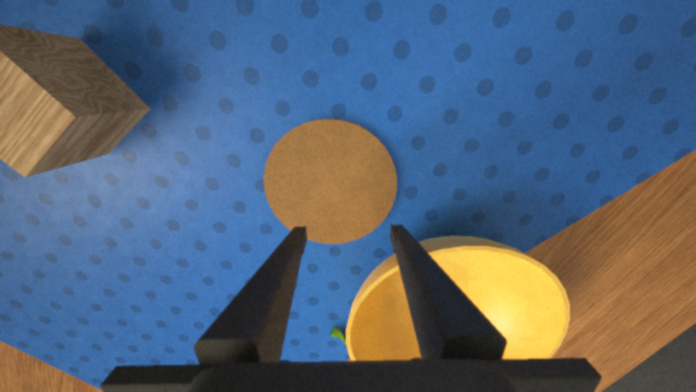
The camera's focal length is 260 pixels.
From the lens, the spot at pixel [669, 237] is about 21 centimeters away.
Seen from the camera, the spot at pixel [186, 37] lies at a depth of 16 centimeters.
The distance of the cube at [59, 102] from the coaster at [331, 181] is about 15 centimeters.
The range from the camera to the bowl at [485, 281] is 22 centimeters.
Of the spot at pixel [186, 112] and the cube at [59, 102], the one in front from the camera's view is the cube at [59, 102].
